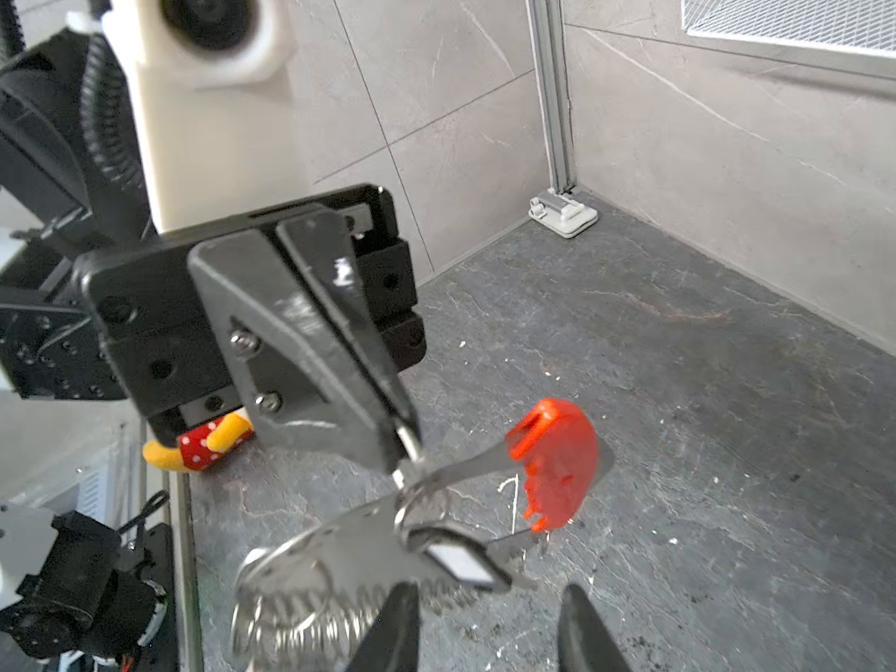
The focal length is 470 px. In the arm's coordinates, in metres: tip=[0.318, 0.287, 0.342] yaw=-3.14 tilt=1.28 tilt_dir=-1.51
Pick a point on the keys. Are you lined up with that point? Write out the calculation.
Keys: at (461, 564)
Spot straight below the gripper: below the image
Gap right in the image ≈ -0.007 m
Gap up in the image ≈ 0.012 m
Image right, in the arm's axes = (cos(yaw), sin(yaw)) = (cos(-3.14), sin(-3.14)) = (-1.000, -0.002)
Image up, in the arm's axes = (-sin(yaw), cos(yaw)) = (0.002, -1.000)
Move = gap right × image right + gap up × image up = -0.007 × (-1.000, -0.002) + 0.012 × (0.002, -1.000) = (0.007, -0.012) m
New position = tip + move = (0.318, 0.287) + (0.007, -0.012) = (0.325, 0.275) m
Length of the move = √(0.007² + (-0.012)²) = 0.014 m
Lined up (within 0.02 m)? 0.014 < 0.02, so yes
